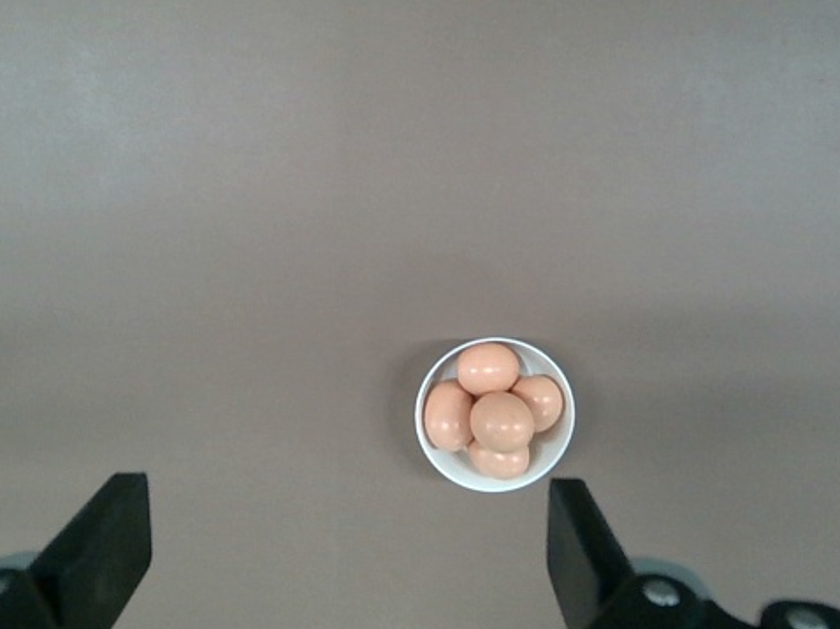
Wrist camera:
Relative to the hand, does the bowl at (496,477) fall on the left or right? -> Right, judging by the image.
What's the range from the camera to the bowl at (496,477)? (in millimeters) -> About 504 millimeters from the camera.
